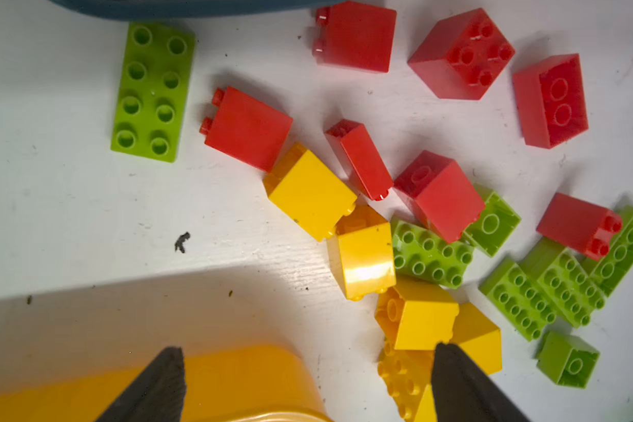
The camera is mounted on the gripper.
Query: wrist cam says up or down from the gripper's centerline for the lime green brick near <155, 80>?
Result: up
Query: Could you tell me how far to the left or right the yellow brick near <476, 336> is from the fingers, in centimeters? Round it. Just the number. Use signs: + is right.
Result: 11
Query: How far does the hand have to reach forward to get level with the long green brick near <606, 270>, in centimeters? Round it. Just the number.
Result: 15
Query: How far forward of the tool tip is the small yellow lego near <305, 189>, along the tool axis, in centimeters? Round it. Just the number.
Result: 10
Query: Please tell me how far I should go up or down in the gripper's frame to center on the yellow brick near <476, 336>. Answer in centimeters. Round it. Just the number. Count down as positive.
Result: 11
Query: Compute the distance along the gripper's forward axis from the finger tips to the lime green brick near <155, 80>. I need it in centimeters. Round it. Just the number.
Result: 11
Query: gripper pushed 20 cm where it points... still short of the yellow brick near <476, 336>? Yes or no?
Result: no
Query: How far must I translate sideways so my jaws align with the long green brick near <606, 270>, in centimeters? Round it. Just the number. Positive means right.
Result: 23
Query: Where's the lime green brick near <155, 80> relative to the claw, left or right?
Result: left
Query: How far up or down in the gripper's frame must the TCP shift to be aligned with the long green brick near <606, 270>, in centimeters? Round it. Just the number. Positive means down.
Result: 10
